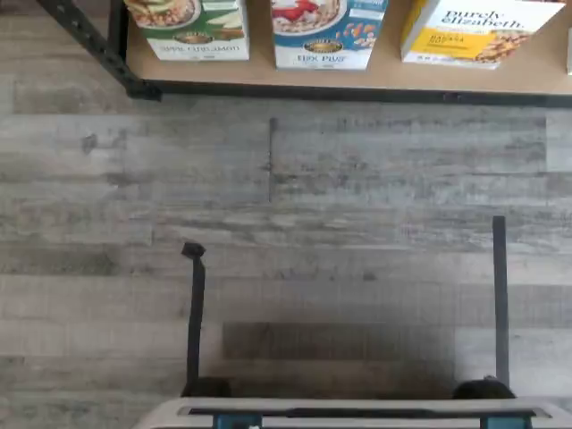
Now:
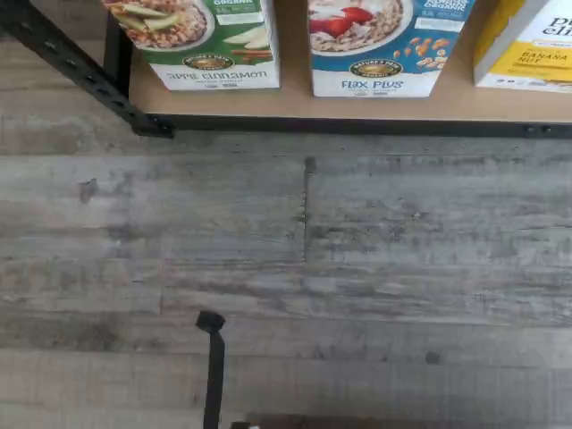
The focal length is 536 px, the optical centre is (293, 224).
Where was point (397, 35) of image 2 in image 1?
[337, 21]
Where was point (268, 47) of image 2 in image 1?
[241, 27]
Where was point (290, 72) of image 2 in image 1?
[258, 48]
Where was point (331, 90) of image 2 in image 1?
[289, 62]
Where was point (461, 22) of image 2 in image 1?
[382, 13]
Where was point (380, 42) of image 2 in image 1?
[325, 26]
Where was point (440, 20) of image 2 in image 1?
[366, 10]
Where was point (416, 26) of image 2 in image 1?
[350, 15]
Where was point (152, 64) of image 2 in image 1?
[149, 39]
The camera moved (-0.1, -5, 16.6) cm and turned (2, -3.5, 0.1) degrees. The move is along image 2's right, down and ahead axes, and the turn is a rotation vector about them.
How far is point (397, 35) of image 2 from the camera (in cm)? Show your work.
In image 1: (337, 21)
Lens distortion: small
With the camera's turn undone = (337, 21) rotated by (-2, 3.5, -0.1) degrees = (369, 41)
Disparity in x = 369 − 397 = -28 px
Pixels from centre = 369 − 293 = 76 px
Depth = (focal length × move right − pixels from centre × move ahead) / disparity = (536 × (-0.1) − 76 × 16.6) / (-28) = (-53.6 − 1261.6) / (-28) = -1315.2 / (-28) = 47.0 cm
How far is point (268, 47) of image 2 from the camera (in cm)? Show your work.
In image 1: (241, 27)
Lens distortion: small
With the camera's turn undone = (241, 27) rotated by (-2, 3.5, -0.1) degrees = (274, 49)
Disparity in x = 274 − 268 = 6 px, too small to triangulate
Depth by eye ≈ 50.2 cm
